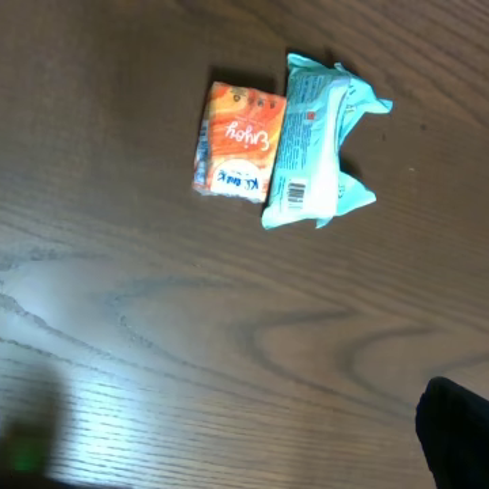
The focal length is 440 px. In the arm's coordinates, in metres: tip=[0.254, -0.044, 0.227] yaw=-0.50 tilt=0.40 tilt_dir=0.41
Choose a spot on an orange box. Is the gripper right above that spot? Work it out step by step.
Orange box: at (243, 117)
Going straight down, the gripper lands at: (123, 244)
Gap right in the image: about 0.079 m
Gap up in the image: about 0.090 m
Image right, in the arm's axes = (cos(yaw), sin(yaw)) = (cos(-0.50), sin(-0.50)) = (0.878, -0.479)
Image up, in the arm's axes = (-sin(yaw), cos(yaw)) = (0.479, 0.878)
Move = gap right * image right + gap up * image up = 0.079 * (0.878, -0.479) + 0.090 * (0.479, 0.878) = (0.112, 0.041) m
Goal = tip + move = (0.254, -0.044) + (0.112, 0.041) = (0.366, -0.003) m
Length of the move = sqrt(0.112^2 + 0.041^2) = 0.119 m
Lined up (within 0.02 m)? 0.119 >= 0.02, so no
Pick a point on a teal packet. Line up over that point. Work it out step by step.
Teal packet: at (318, 192)
Going straight down, the gripper lands at: (123, 244)
Gap right in the image: about 0.134 m
Gap up in the image: about 0.040 m
Image right, in the arm's axes = (cos(yaw), sin(yaw)) = (cos(-0.50), sin(-0.50)) = (0.878, -0.479)
Image up, in the arm's axes = (-sin(yaw), cos(yaw)) = (0.479, 0.878)
Move = gap right * image right + gap up * image up = 0.134 * (0.878, -0.479) + 0.040 * (0.479, 0.878) = (0.137, -0.029) m
Goal = tip + move = (0.254, -0.044) + (0.137, -0.029) = (0.391, -0.073) m
Length of the move = sqrt(0.137^2 + (-0.029)^2) = 0.140 m
Already lined up (within 0.02 m)? 0.140 >= 0.02, so no
